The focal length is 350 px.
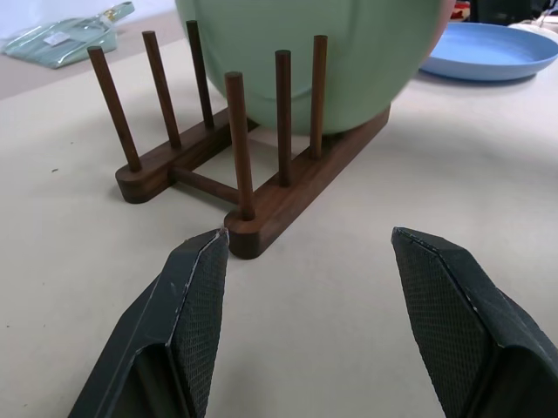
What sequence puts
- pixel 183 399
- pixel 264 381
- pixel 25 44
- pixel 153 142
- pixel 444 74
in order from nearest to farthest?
pixel 183 399 → pixel 264 381 → pixel 153 142 → pixel 444 74 → pixel 25 44

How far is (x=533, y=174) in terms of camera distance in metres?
0.246

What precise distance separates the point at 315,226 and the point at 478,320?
5.86 inches

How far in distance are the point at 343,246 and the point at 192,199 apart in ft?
0.346

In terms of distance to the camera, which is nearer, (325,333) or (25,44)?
(325,333)

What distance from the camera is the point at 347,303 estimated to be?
6.50 inches

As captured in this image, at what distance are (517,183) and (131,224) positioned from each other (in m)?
0.260

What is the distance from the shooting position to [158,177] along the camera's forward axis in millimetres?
234

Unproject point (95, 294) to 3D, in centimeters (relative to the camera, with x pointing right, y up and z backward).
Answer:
(-9.1, -4.3, -17.1)

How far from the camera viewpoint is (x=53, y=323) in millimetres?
159

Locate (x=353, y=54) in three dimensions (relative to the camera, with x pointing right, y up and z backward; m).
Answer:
(0.042, 0.086, -0.191)

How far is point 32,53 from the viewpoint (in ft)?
1.599

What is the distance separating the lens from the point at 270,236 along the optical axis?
7.65 inches

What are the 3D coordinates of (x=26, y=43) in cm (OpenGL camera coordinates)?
(-37.2, 24.6, -50.6)

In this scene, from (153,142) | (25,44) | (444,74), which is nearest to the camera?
(153,142)

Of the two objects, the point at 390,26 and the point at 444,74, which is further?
the point at 444,74

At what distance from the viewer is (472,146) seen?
27.7 cm

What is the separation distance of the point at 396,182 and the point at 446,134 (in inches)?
3.60

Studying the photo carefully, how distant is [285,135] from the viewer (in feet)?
0.626

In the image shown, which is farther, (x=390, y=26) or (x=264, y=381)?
(x=390, y=26)

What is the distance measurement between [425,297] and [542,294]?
0.126 metres

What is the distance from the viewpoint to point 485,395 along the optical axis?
63mm

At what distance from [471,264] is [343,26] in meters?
0.156
